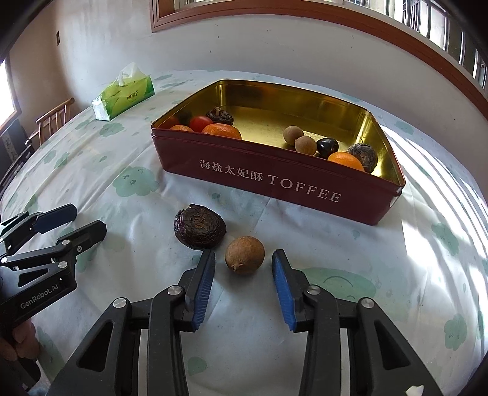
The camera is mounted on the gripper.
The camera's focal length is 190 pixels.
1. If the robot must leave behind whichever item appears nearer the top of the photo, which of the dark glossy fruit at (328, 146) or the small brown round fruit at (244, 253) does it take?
The small brown round fruit.
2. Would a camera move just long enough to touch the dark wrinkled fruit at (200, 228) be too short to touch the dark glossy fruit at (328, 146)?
Yes.
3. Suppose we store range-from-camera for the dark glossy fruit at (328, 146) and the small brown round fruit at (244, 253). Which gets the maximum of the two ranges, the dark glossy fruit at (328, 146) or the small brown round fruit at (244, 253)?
The dark glossy fruit.
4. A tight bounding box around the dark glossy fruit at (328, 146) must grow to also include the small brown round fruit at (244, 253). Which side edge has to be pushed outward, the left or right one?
Left.
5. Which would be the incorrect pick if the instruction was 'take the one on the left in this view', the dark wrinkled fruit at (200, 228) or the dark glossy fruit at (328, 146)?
The dark glossy fruit.
